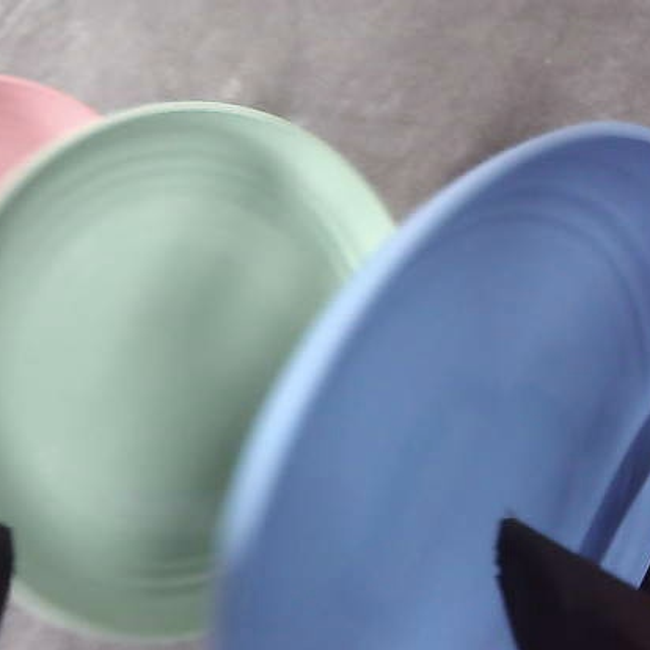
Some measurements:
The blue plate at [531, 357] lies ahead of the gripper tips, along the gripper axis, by 0.067 metres.
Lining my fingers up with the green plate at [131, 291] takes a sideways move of 0.046 metres left.
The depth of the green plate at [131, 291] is 0.261 metres.
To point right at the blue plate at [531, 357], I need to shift 0.070 metres right and 0.011 metres up.
